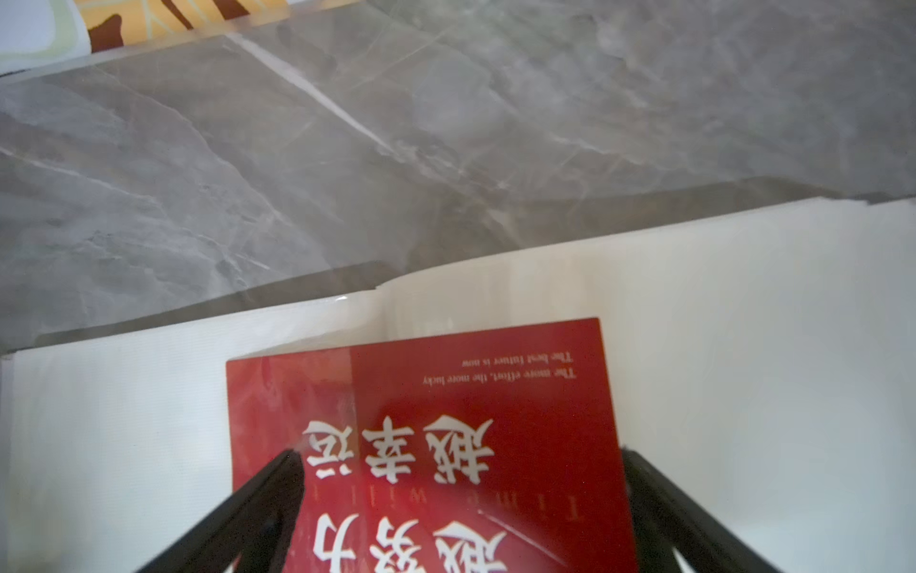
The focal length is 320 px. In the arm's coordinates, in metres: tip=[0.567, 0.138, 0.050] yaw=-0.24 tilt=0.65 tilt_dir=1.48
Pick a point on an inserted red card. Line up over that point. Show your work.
Inserted red card: pixel (453, 436)
Where the gripper would land: (461, 458)
Offset right in the picture ≈ -0.003 m
Offset up in the picture ≈ 0.007 m
Picture right, in the arm's axes = (cos(yaw), sin(yaw)) = (cos(-0.24), sin(-0.24)) = (0.971, -0.238)
Picture up, in the arm's axes = (-sin(yaw), cos(yaw)) = (0.238, 0.971)
Move = offset right × picture right + offset up × picture up = -0.003 × (0.971, -0.238) + 0.007 × (0.238, 0.971) = (-0.001, 0.008) m
Goal = tip + move = (0.567, 0.138) + (-0.001, 0.008) = (0.566, 0.146) m
Length of the move = √((-0.001)² + 0.008²) = 0.008 m
Already lined up (within 0.02 m)? 0.008 < 0.02, so yes
